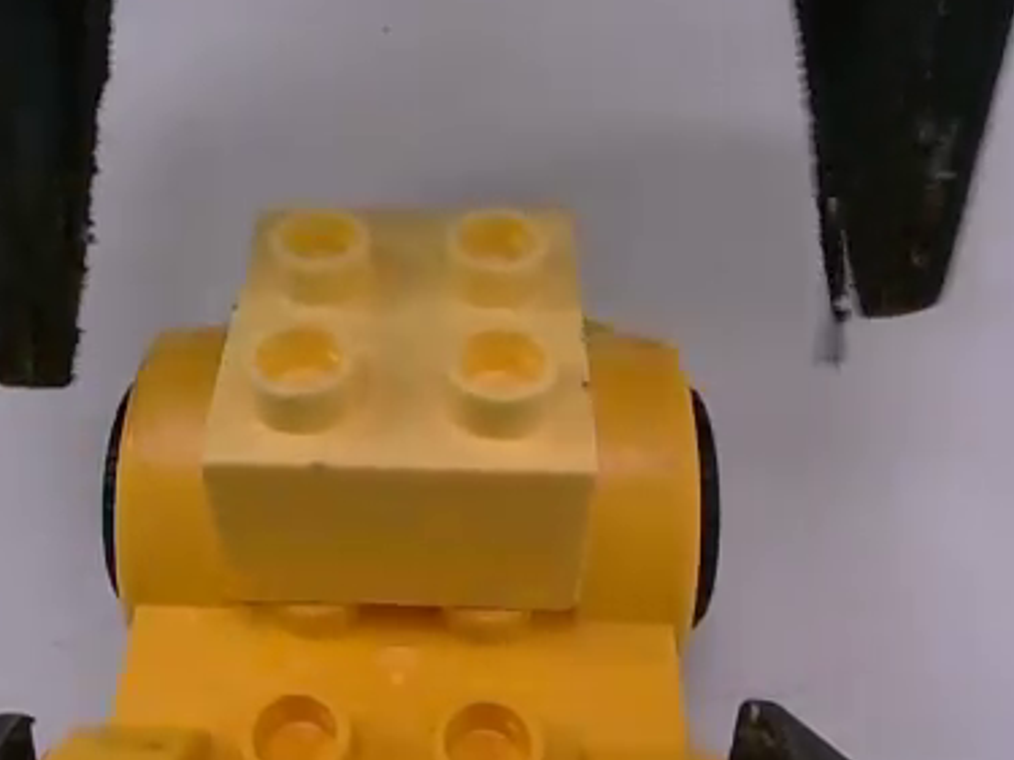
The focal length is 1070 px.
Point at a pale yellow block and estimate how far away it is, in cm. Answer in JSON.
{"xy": [406, 490], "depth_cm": 8.6}
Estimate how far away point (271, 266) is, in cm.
9.9
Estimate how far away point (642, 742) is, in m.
0.093
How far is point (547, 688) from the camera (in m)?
0.096
